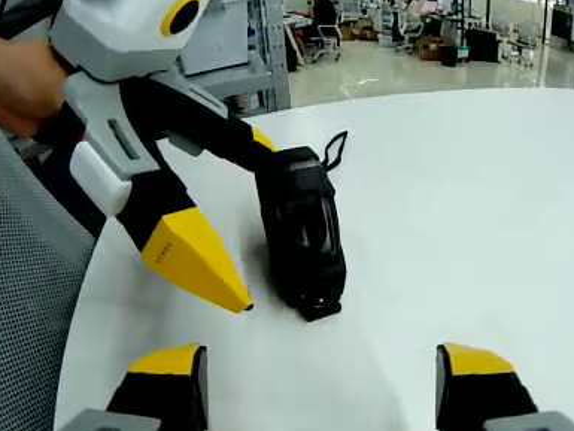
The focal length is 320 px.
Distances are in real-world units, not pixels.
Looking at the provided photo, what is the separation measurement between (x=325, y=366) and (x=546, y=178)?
32.3 cm

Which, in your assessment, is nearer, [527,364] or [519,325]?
[527,364]

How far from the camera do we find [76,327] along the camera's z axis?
207 mm

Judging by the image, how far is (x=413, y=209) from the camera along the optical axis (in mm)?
268

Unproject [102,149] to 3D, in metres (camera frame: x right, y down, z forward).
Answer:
(-0.074, -0.024, 0.107)

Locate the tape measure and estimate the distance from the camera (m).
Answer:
(301, 227), 0.178 m

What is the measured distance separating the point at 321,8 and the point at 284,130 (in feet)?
14.901

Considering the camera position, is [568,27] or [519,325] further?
[568,27]

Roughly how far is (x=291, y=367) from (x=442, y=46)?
4.824 m

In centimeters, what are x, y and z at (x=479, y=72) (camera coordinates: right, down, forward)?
(254.1, -192.6, 333.9)

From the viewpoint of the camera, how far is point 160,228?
0.363 feet

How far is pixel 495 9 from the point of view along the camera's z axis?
12.512 feet

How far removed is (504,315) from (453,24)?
17.116 feet

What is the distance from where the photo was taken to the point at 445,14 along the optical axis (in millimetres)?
3887

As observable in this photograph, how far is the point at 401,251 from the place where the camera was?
0.231 meters

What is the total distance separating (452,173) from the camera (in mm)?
303

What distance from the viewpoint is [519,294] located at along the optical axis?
17.5 centimetres

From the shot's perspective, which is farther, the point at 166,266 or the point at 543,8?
the point at 543,8
